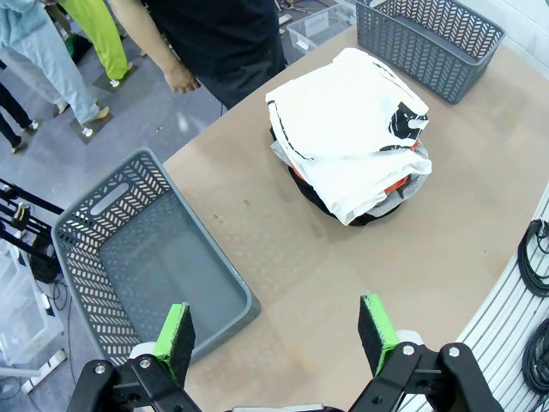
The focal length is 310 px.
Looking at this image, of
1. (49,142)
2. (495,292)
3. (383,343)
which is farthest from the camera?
(49,142)

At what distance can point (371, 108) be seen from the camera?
373 mm

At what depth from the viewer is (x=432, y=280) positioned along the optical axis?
1.419ft

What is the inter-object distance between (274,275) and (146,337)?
24.3 cm

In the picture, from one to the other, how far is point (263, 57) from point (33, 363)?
2.040 meters

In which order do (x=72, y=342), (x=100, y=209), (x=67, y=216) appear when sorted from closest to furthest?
(x=67, y=216)
(x=100, y=209)
(x=72, y=342)

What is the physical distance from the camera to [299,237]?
0.491m

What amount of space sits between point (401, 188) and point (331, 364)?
0.894ft

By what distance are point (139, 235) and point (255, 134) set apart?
290 mm

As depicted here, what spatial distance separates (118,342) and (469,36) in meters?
0.945

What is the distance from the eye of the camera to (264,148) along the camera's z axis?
567mm

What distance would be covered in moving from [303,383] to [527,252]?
0.569m

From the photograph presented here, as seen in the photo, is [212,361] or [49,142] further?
[49,142]

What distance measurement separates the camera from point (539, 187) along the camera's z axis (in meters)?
0.454

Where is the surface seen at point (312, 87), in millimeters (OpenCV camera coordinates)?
(57, -172, 427)

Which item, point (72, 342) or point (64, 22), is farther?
point (64, 22)

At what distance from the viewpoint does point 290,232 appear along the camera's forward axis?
497mm

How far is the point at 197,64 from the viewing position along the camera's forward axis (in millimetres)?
742

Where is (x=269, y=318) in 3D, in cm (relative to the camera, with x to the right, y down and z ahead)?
(-0.6, 17.0, 44.8)

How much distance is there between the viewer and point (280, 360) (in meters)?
0.421

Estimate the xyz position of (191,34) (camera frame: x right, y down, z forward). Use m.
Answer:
(-0.196, -0.412, 0.649)

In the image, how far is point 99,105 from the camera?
2.004m

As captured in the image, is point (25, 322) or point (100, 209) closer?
point (100, 209)
